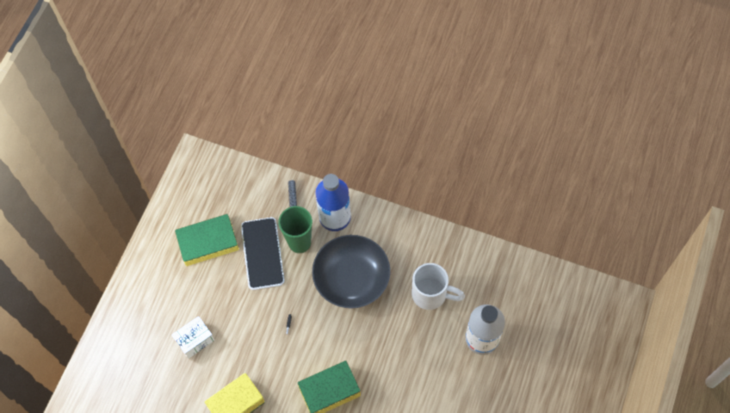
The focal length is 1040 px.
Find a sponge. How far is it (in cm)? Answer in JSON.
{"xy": [329, 388], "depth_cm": 194.7}
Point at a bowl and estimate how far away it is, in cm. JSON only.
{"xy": [350, 271], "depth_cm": 207.9}
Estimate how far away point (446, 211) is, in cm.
280.0
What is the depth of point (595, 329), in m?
2.023
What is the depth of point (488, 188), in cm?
282.5
